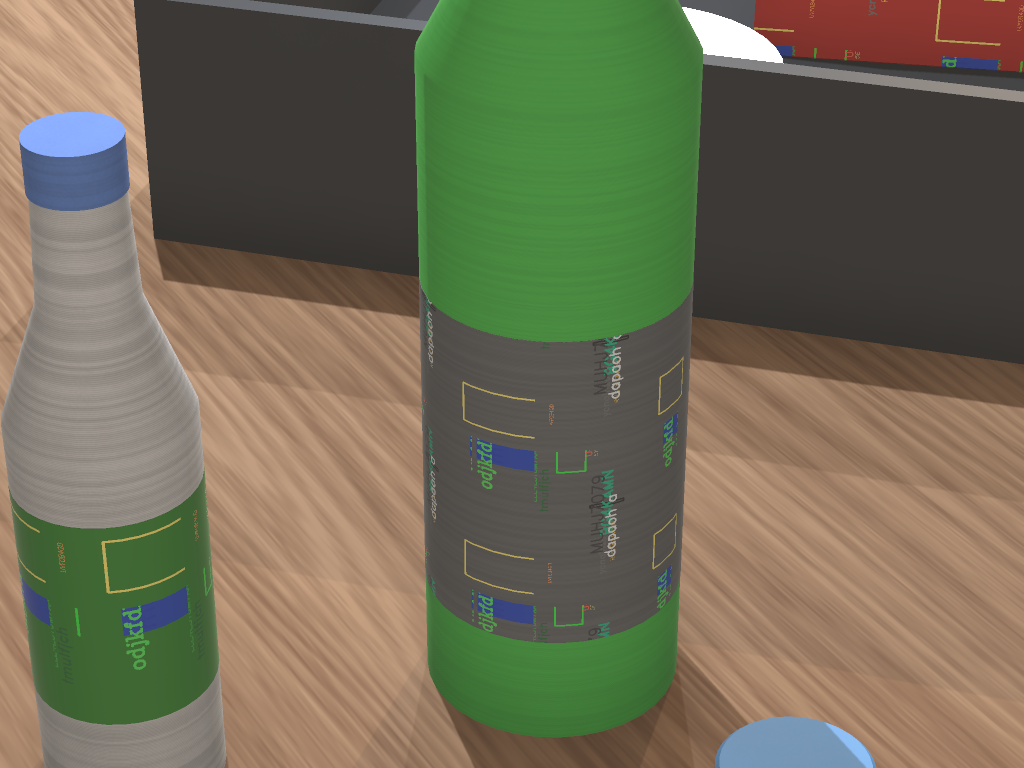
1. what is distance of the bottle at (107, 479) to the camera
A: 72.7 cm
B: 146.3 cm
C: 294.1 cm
A
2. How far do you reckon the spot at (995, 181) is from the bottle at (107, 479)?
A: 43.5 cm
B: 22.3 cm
A
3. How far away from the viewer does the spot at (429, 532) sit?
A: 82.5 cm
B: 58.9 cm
A
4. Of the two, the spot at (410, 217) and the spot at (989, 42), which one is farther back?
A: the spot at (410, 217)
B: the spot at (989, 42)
B
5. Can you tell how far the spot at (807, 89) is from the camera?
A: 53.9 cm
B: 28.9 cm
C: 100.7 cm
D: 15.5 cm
C
